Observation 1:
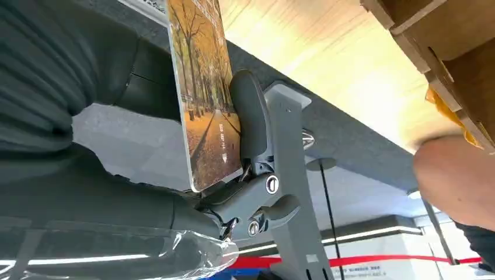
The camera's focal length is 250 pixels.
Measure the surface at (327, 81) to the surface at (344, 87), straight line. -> Best guess: 2.4 cm.
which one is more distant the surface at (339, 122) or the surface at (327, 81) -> It would be the surface at (339, 122).
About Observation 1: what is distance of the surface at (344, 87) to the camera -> About 27.4 cm.
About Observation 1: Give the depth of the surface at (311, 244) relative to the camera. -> The camera is 107.7 cm from the surface at (311, 244).
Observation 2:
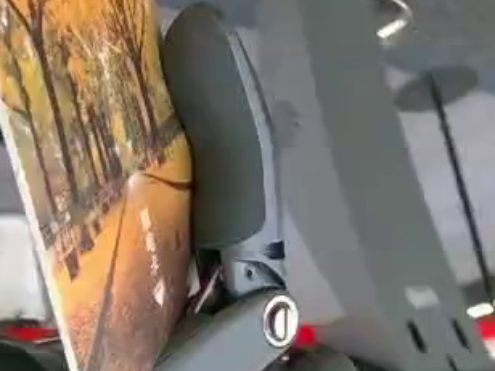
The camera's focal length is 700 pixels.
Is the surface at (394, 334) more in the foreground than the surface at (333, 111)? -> yep
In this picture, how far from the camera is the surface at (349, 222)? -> Close to 110.2 cm.
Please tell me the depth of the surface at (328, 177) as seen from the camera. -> I'd estimate 115.2 cm.
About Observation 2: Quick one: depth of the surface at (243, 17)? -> The depth is 184.7 cm.
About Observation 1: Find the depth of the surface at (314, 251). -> Approximately 106.5 cm.
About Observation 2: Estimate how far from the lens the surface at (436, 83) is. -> About 236.2 cm.
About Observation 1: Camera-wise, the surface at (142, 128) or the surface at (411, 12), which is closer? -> Closer: the surface at (411, 12)
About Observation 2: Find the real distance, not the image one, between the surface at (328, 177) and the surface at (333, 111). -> Roughly 12.6 cm in a straight line.
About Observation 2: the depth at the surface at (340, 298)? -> Somewhere near 111.4 cm.
